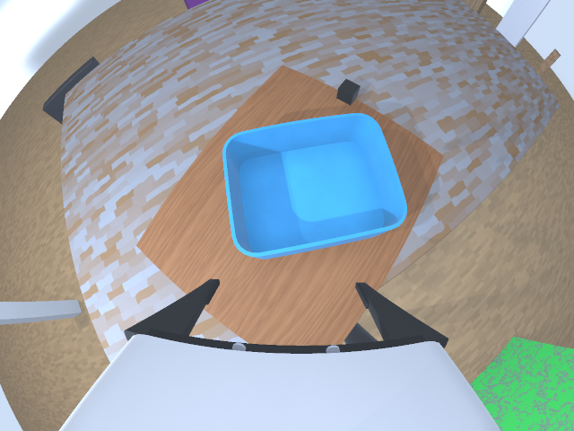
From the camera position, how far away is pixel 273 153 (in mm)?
425

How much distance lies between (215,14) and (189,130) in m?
0.50

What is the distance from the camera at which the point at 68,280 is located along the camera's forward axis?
1.05 metres

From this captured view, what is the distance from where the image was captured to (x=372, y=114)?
0.44 m

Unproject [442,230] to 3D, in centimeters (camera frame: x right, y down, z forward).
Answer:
(29.7, 2.8, 38.5)

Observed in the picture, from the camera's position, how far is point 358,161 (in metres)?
0.42

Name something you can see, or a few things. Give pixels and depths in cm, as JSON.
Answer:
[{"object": "bin", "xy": [310, 185], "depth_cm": 41.1}, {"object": "cube", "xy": [348, 92], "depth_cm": 41.7}]

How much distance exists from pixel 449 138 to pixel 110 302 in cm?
82.2

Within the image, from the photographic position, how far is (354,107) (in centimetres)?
44.7

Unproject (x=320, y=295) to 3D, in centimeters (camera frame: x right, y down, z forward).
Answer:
(5.5, 13.2, 37.2)

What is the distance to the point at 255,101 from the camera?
0.46 m

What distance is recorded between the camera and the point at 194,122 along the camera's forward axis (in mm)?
459

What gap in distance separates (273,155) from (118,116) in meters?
0.46

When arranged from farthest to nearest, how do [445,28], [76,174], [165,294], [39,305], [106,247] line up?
[39,305]
[445,28]
[76,174]
[106,247]
[165,294]

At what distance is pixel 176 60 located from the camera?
51.6cm

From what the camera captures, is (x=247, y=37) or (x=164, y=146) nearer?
(x=164, y=146)

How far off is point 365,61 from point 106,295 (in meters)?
0.81

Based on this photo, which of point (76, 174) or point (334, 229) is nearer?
point (334, 229)
